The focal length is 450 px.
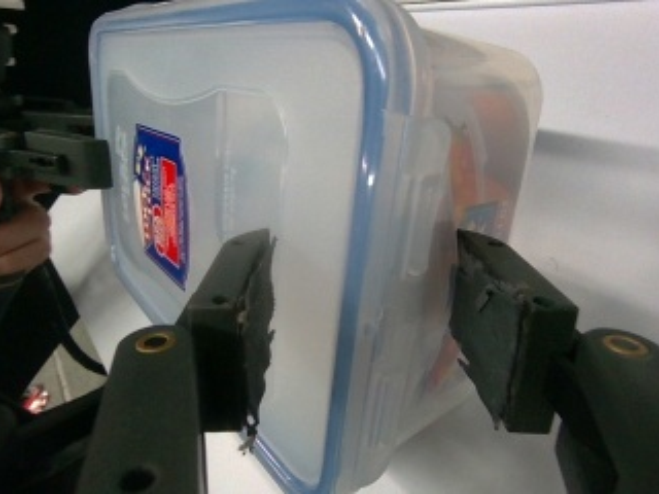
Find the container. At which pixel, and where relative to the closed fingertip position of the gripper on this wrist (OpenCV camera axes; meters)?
(272,124), offset (-0.019, -0.035, -0.007)

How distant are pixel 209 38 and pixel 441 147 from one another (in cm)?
8.6

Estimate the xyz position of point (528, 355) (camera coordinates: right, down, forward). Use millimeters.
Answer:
(33, 18, 75)

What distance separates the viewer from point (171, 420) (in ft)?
0.173

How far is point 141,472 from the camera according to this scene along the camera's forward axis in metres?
0.046

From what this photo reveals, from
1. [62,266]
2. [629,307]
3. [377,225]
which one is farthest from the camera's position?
[62,266]

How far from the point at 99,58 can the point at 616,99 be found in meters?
0.231

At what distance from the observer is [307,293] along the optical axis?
0.098 meters

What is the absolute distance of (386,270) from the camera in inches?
3.42

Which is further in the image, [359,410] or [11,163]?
[11,163]

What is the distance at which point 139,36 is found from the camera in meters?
0.182

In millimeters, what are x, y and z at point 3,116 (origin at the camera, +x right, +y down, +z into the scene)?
(-179, -72, 239)

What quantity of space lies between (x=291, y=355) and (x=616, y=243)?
0.379 feet

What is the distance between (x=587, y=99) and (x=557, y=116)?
1.2 centimetres

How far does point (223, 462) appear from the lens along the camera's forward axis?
20.1cm

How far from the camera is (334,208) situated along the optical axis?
0.089 metres

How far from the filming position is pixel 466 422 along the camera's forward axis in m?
0.148
